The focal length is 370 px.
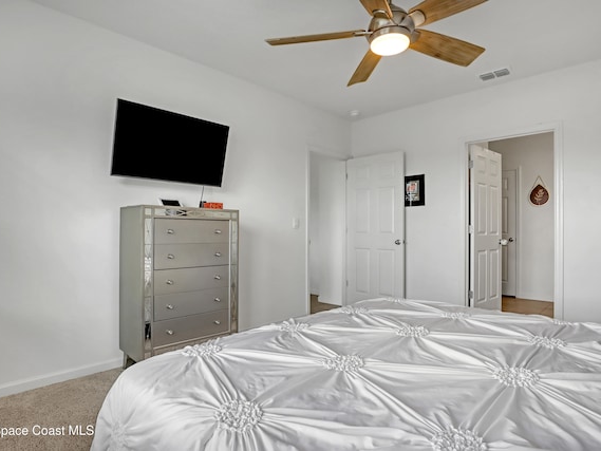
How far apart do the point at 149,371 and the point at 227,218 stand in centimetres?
191

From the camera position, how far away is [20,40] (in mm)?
2388

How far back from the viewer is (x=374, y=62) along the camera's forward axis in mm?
2477

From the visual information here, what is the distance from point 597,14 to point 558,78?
996mm

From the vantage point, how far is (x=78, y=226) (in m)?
2.63

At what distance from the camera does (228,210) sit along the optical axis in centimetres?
306

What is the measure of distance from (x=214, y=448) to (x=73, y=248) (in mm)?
2352

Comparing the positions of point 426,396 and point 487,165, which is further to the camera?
point 487,165

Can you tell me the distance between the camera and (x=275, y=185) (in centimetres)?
409

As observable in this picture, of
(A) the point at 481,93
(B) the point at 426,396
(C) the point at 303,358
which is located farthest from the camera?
(A) the point at 481,93

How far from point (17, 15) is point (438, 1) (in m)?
2.65

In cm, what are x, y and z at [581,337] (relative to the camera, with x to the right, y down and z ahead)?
(123, 49, 165)

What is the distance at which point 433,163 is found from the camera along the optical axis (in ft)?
14.6

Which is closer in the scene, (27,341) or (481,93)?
(27,341)

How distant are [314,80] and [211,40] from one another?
119 cm

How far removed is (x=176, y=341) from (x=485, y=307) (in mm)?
3485

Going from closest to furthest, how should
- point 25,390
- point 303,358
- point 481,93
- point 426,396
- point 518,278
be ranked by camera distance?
point 426,396
point 303,358
point 25,390
point 481,93
point 518,278

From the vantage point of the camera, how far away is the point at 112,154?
2684mm

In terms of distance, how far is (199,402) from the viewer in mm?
978

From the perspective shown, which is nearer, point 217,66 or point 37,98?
point 37,98

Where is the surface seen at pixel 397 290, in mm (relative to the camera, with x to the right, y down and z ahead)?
(1197, 810, 4571)

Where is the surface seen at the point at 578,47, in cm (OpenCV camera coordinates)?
(234, -151, 317)

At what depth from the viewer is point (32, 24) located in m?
2.43
